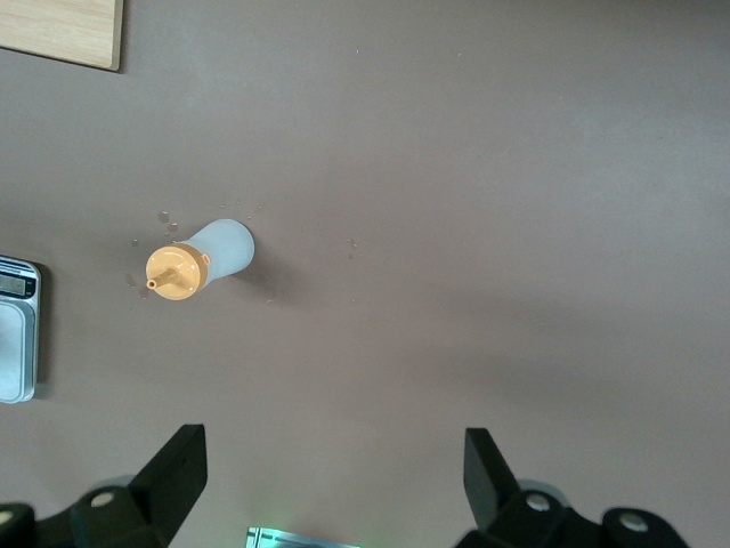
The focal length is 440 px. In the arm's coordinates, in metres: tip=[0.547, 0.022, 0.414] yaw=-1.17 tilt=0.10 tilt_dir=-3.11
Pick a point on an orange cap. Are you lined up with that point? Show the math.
Orange cap: at (176, 267)
Where the gripper would land: (368, 254)
Gap right in the image ≈ -0.177 m
Gap up in the image ≈ 0.014 m, ignoring height (the point only appears below the landing spot because of the viewpoint)
Image right, in the arm's axes = (cos(yaw), sin(yaw)) = (cos(-1.17), sin(-1.17)) = (0.390, -0.921)
Image up, in the arm's axes = (-sin(yaw), cos(yaw)) = (0.921, 0.390)
Move = gap right · image right + gap up · image up = -0.177 · (0.390, -0.921) + 0.014 · (0.921, 0.390) = (-0.056, 0.168) m
Target = tip + move = (0.547, 0.022) + (-0.056, 0.168) = (0.491, 0.190) m
Length of the move = √((-0.056)² + 0.168²) = 0.177 m
Lined up (within 0.02 m)? 0.177 ≥ 0.02, so no
